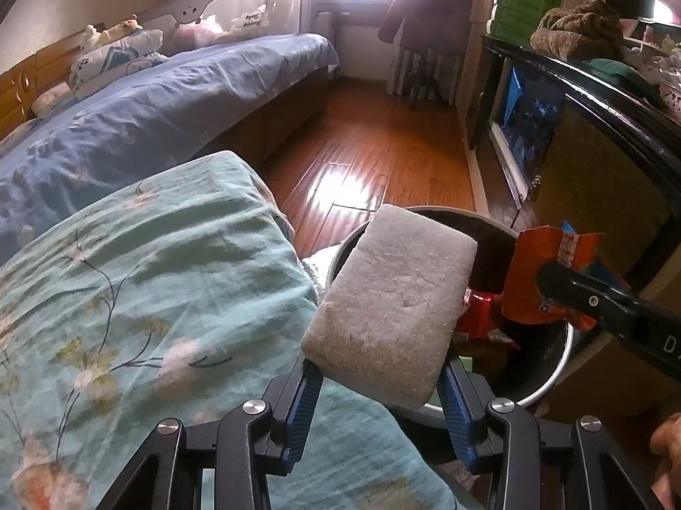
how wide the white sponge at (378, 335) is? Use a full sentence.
The white sponge at (378, 335) is roughly 4.6 centimeters across.
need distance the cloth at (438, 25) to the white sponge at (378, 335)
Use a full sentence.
The distance from the cloth at (438, 25) to the white sponge at (378, 335) is 205.8 centimeters.
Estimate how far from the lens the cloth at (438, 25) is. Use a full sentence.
The camera sees the cloth at (438, 25) at a depth of 140.3 centimeters.
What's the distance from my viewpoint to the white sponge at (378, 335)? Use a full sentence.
From where the picture was taken, the white sponge at (378, 335) is about 9.9 centimeters away.
